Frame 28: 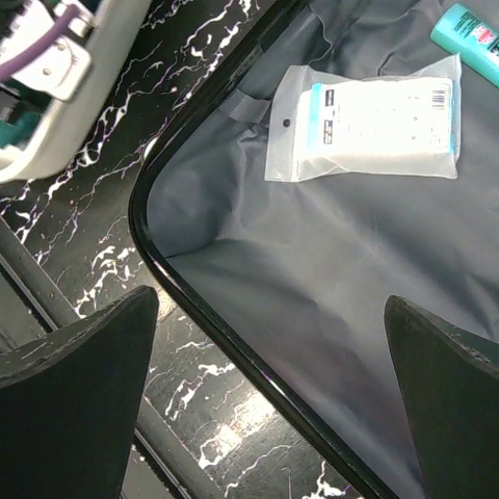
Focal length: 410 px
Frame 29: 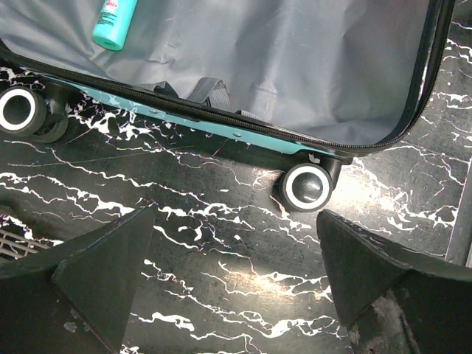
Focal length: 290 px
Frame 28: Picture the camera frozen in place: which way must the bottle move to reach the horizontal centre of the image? left
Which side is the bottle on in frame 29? left
